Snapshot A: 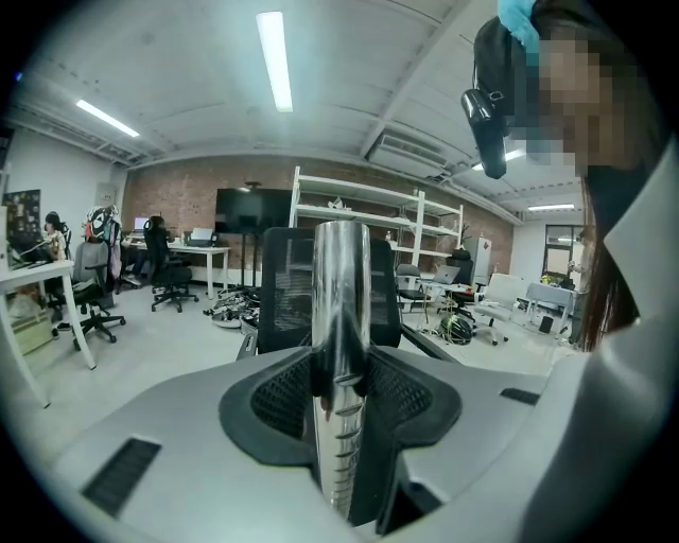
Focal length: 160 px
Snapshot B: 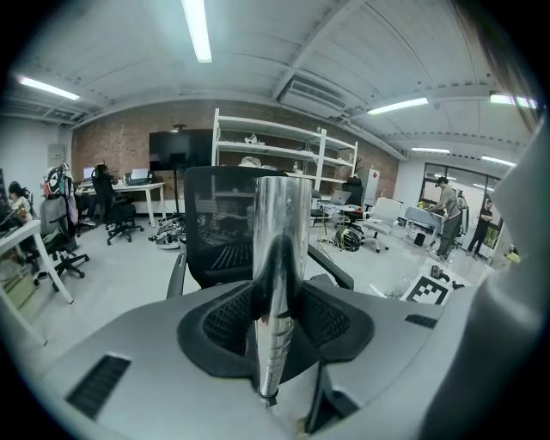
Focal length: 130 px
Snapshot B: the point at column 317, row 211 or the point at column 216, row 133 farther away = point at column 317, row 211
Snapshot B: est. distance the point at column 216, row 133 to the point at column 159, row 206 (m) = 2.11
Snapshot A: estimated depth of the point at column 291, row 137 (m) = 2.61
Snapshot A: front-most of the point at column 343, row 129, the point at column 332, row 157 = point at column 343, row 129
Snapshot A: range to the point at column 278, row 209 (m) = 2.42
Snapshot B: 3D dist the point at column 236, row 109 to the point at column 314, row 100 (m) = 1.74
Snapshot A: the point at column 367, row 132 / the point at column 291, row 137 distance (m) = 1.49
